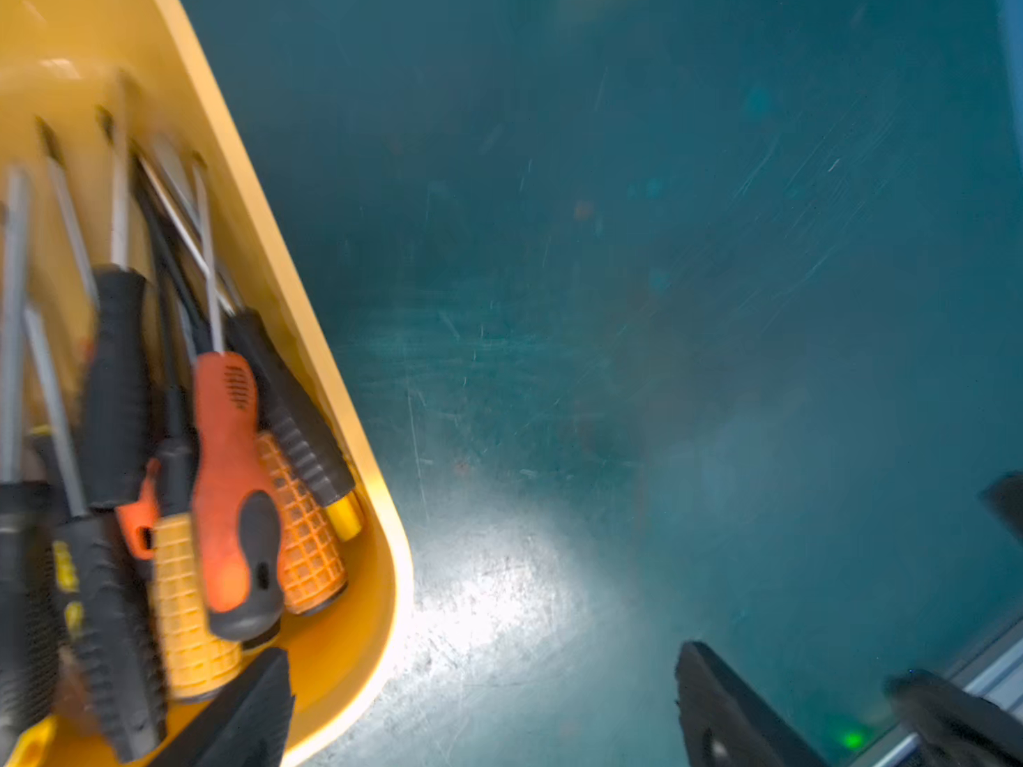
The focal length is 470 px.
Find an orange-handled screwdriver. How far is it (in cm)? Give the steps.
Pixel: (235, 514)
Edge pixels: (210, 333), (252, 637)
Apparent span = sqrt((252 - 210)^2 + (637 - 333)^2) = 307 px
Real span ≈ 9.4 cm
Depth = focal length * real span / apparent span = 470 * 9.4 / 307 = 14.4 cm
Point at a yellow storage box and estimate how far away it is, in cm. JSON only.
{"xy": [21, 14], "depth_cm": 14.7}
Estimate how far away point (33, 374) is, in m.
0.16
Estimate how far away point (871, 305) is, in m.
0.29
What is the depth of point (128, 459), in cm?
14.6
